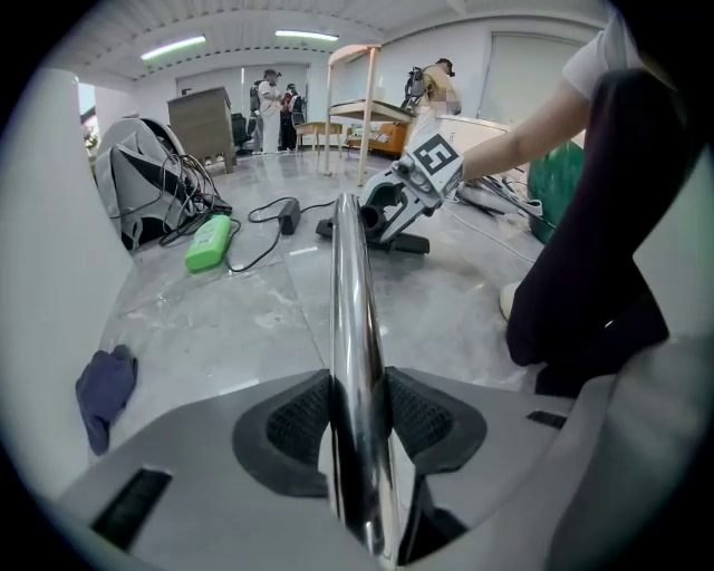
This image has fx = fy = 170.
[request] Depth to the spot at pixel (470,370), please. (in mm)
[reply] 199 millimetres
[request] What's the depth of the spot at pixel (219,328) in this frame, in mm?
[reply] 207 millimetres
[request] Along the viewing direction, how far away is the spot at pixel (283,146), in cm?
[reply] 335.9 centimetres
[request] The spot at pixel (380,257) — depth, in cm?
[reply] 35.9 centimetres
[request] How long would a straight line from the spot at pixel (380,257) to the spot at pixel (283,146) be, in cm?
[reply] 502.3 centimetres
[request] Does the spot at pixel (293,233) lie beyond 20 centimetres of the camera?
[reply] yep
